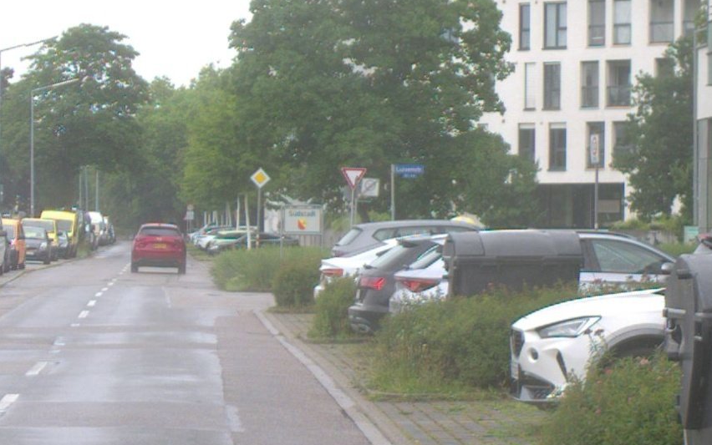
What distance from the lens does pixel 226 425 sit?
76.7 ft

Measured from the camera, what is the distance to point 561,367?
21.1 m

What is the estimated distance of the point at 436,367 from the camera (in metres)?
26.2

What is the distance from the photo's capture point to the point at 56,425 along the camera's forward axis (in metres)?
22.9

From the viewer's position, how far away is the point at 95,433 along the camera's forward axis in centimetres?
2182

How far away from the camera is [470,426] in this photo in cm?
2412
